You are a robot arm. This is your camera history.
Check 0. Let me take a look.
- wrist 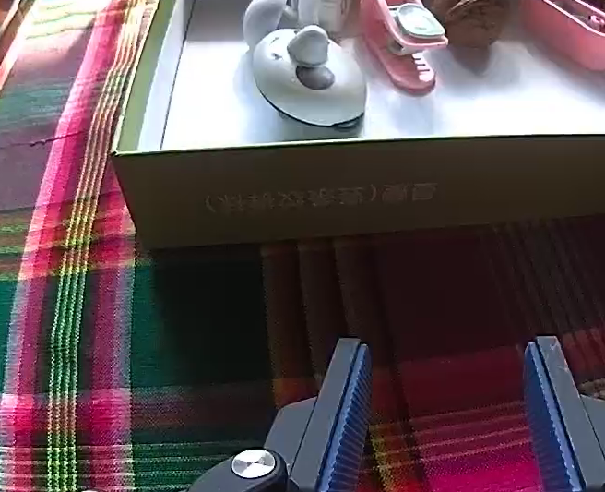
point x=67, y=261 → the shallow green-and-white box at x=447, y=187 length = 11.0 centimetres
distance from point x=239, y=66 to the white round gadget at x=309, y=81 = 4.8 centimetres
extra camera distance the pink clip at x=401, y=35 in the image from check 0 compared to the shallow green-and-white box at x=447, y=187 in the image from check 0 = 4.4 centimetres
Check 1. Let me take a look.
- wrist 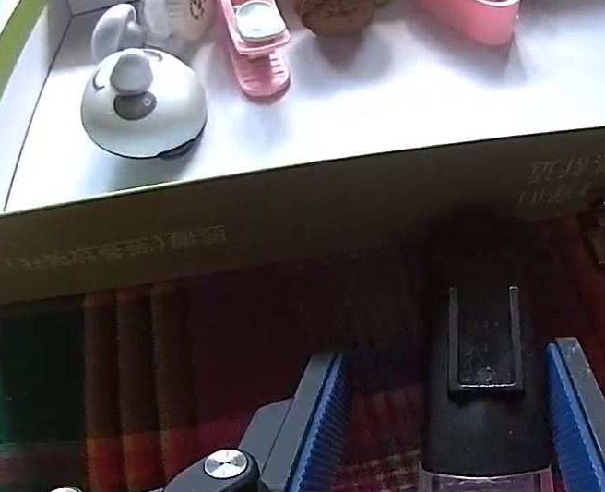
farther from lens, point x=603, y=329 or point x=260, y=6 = point x=260, y=6
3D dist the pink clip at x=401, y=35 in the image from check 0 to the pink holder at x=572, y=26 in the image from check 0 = 7.8 centimetres
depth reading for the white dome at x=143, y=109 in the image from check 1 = 15.8 centimetres
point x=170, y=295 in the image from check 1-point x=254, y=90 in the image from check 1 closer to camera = point x=170, y=295 in the image from check 1
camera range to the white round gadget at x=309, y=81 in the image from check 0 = 16.9 centimetres
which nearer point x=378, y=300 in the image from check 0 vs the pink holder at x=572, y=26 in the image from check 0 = point x=378, y=300 in the image from check 0
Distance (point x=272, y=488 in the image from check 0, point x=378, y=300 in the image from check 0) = 7.6 centimetres
